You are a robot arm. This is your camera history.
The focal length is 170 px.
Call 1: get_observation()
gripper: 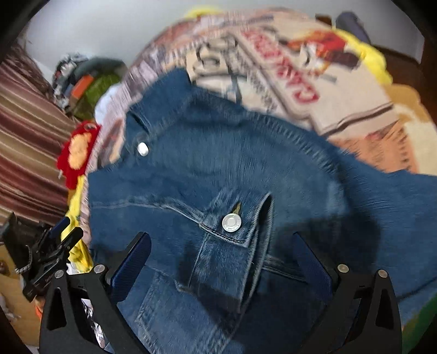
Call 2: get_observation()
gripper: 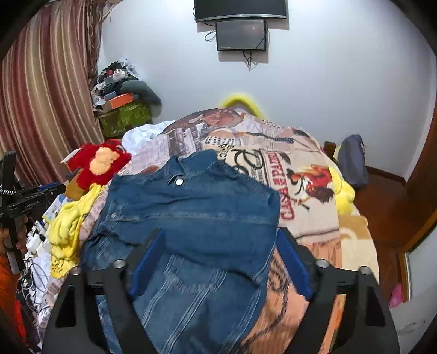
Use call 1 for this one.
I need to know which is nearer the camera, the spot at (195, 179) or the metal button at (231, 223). the metal button at (231, 223)
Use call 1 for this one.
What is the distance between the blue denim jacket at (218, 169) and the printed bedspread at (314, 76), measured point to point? ~7.8 inches
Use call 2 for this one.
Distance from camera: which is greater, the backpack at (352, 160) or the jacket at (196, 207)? the backpack
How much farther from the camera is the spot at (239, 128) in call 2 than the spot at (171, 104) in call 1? 18.6 inches
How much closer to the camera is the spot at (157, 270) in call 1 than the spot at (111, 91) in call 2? 39.3 inches
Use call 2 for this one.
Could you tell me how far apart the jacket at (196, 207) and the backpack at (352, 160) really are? ~54.6 inches
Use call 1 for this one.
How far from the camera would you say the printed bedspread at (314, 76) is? ~7.0 inches
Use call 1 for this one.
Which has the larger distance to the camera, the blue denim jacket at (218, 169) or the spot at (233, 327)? the blue denim jacket at (218, 169)
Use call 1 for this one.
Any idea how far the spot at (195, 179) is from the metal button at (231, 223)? ~2.7 inches
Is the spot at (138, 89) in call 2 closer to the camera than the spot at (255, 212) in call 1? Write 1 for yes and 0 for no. 0
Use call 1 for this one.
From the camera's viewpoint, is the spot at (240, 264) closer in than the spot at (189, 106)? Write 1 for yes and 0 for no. 1
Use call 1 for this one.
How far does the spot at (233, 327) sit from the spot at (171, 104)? ~10.5 inches
